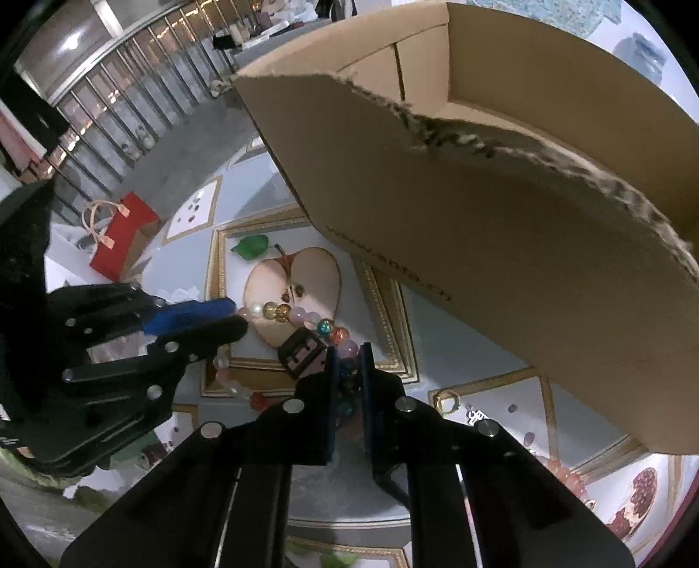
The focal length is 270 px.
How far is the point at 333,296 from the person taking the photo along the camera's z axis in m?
0.15

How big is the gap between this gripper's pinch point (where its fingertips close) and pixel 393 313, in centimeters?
3.6

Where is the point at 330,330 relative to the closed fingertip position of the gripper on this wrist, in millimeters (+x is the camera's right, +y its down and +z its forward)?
(-10, -15, 10)

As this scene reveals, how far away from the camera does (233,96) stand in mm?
1489

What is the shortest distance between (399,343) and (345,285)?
46 millimetres

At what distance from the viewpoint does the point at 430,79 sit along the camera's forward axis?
0.17 meters

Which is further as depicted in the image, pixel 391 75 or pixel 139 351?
pixel 139 351

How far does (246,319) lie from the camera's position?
0.16m

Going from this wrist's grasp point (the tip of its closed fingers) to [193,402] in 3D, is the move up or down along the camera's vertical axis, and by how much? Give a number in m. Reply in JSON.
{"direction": "down", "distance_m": 0.039}

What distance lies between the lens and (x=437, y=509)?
4.0 centimetres

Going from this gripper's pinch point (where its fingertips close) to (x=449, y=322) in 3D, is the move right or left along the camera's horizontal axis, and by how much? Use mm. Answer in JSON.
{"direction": "right", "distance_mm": 53}

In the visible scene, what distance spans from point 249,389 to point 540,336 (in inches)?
5.91

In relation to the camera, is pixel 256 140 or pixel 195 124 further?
pixel 195 124

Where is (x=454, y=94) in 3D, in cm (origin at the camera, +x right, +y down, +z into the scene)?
(10.9, -19.7, 20.3)

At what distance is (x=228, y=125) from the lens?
126.5 cm

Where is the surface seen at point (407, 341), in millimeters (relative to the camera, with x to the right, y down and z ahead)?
(32, 27, 135)

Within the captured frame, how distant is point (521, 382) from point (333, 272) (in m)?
0.12

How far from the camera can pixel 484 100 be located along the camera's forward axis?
0.618ft

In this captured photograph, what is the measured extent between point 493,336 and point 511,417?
44 mm

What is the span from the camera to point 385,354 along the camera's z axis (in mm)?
135

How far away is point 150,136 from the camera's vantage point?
1.49m

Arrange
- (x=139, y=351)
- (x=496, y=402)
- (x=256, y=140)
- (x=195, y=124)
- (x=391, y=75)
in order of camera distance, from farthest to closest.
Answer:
1. (x=195, y=124)
2. (x=256, y=140)
3. (x=139, y=351)
4. (x=391, y=75)
5. (x=496, y=402)

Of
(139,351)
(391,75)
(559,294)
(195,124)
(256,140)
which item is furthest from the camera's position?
(195,124)

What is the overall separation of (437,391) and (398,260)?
0.07m

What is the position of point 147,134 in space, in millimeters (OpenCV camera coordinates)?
(-1612, -1251, 1452)

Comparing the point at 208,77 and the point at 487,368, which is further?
the point at 208,77

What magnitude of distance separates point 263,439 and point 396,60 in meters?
0.21
